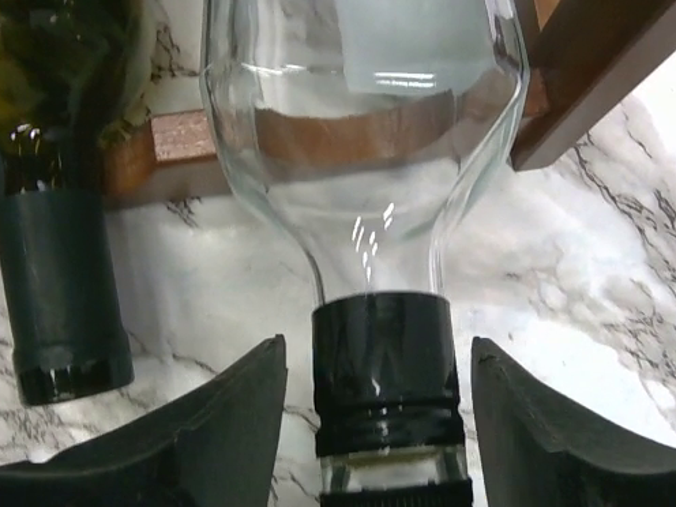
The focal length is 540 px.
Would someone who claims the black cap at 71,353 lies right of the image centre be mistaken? yes
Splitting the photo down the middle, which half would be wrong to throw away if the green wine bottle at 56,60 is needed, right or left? left
